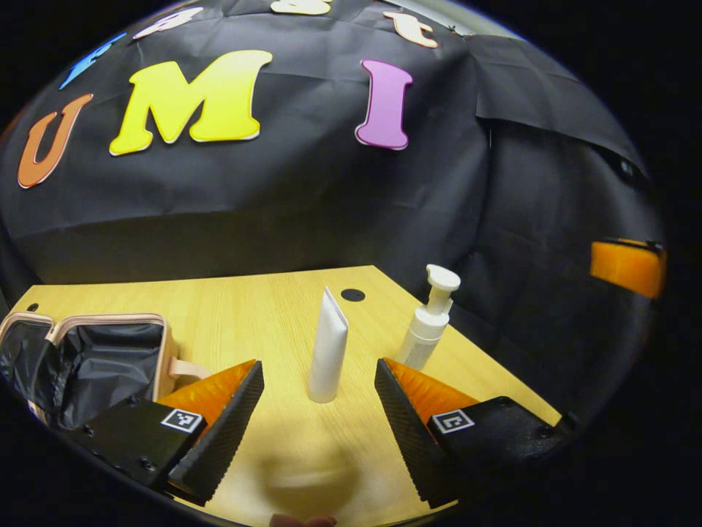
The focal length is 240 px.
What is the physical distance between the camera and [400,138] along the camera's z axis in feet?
1.57

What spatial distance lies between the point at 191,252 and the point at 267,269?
0.569 feet

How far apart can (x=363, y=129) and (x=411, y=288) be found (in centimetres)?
52.2

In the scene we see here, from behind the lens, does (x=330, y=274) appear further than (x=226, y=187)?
Yes

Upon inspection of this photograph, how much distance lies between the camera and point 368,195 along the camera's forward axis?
1.669 feet

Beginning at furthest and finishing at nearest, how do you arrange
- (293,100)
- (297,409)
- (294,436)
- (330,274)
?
(330,274) → (293,100) → (297,409) → (294,436)

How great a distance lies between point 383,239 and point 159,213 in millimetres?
518

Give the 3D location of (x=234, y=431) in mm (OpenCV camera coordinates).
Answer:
(-50, 86, 68)

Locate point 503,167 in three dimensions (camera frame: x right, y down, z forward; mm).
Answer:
(497, -341, 563)

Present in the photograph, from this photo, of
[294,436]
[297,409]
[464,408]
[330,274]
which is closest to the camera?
[464,408]

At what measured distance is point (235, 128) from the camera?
32.6cm

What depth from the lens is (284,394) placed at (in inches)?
8.66

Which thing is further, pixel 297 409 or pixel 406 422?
pixel 297 409

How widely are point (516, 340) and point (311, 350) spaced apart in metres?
0.65

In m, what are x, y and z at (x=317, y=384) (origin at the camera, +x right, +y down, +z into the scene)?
(-0.031, 0.141, 0.207)

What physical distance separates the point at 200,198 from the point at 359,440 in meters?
0.49

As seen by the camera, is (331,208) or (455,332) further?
(331,208)

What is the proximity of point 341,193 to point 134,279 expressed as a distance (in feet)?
1.70

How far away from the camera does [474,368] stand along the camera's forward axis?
29.1 centimetres

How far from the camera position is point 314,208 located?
46.8 cm

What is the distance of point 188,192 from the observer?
338 millimetres

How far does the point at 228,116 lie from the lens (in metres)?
0.31

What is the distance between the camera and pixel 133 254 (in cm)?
32.2
